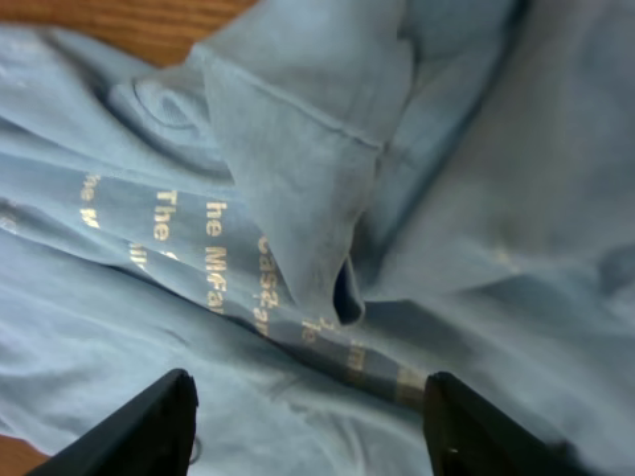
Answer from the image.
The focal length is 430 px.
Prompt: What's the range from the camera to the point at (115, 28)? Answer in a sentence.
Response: Measured from the camera, the point at (115, 28) is 6.1 inches away.

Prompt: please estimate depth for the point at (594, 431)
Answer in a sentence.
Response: The camera's distance to the point at (594, 431) comes out to 6.2 inches.

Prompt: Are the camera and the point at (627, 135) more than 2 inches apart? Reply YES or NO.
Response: YES

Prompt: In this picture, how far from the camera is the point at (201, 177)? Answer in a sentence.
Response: Measured from the camera, the point at (201, 177) is 5.9 inches away.

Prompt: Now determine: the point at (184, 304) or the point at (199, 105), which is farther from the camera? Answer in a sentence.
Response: Comparing how far the point at (184, 304) and the point at (199, 105) are from the camera, the farther is the point at (184, 304).

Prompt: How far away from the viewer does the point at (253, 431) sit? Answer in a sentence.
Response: The point at (253, 431) lies at roughly 7.4 inches from the camera.

